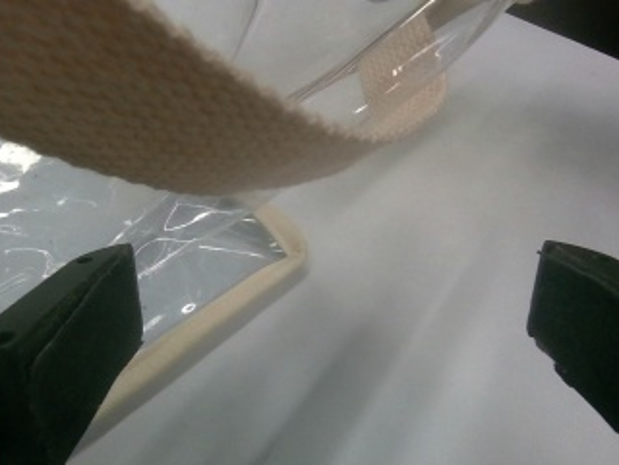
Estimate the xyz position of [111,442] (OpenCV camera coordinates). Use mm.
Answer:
(-61, 64, 125)

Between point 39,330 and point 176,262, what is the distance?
11.3 cm

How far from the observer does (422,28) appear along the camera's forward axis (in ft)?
0.402

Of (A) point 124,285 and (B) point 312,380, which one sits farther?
(B) point 312,380

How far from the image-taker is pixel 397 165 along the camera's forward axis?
258mm

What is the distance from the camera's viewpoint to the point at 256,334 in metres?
0.161

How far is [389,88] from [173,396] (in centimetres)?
11.9

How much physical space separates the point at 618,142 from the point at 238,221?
0.334 meters

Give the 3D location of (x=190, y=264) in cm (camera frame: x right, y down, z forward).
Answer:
(-4.9, 1.3, 17.2)

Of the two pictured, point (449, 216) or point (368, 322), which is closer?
point (368, 322)

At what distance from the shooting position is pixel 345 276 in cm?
19.0

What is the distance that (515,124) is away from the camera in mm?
329

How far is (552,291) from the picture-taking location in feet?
0.256

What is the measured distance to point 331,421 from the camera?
14.5 cm

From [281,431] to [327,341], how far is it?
3.9 centimetres

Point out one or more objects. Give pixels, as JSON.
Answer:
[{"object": "clear bag", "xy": [28, 223]}]

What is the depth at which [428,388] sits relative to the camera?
0.163 metres

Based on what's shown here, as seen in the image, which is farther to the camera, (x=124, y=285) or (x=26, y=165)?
(x=26, y=165)
